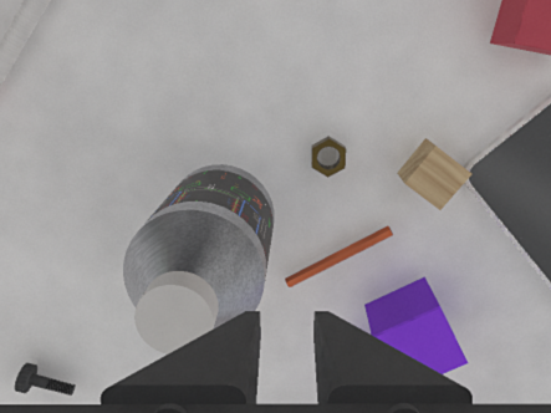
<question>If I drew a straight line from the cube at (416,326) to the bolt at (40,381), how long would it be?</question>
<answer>About 24.5 cm, straight-line.</answer>
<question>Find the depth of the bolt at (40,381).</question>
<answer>35.8 cm or so.</answer>
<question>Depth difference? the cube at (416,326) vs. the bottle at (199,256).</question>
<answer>8.0 cm.</answer>
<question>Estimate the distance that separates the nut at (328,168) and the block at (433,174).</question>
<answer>Looks like 5.8 cm.</answer>
